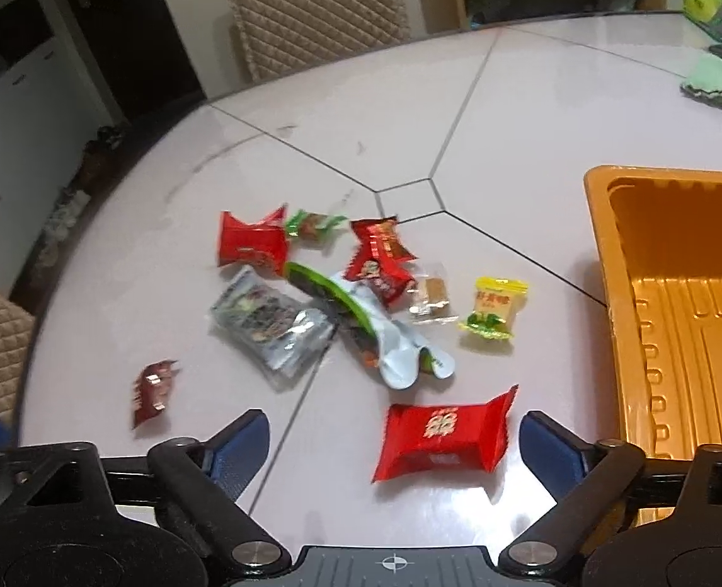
How far from the camera would you say pixel (353, 570) is? Answer in centimetres. -> about 5.4 cm
How far from the camera would you say pixel (261, 107) is? Answer in centimetres. -> about 55.6 cm
How far from the camera would you say pixel (93, 84) is? Answer in centimetres. -> about 249.5 cm
How far from the camera would you say pixel (14, 228) is? Answer in centimetres. -> about 179.9 cm
How far from the camera would you say pixel (515, 189) is? Answer in centimetres. -> about 33.7 cm
How far from the camera would you say pixel (92, 434) is? Answer in centimetres. -> about 28.6 cm
I want to know how far pixel (404, 57) is from the camera. Answer in centimetres. -> about 56.0 cm
